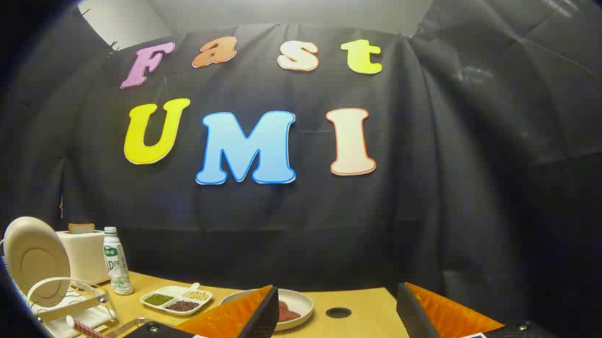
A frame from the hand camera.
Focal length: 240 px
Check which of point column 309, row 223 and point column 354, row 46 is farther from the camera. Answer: Point column 354, row 46 is farther.
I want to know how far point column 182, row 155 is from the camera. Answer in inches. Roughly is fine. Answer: Depth: 32 inches.
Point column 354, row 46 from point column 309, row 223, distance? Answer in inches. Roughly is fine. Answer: The distance is about 39 inches.
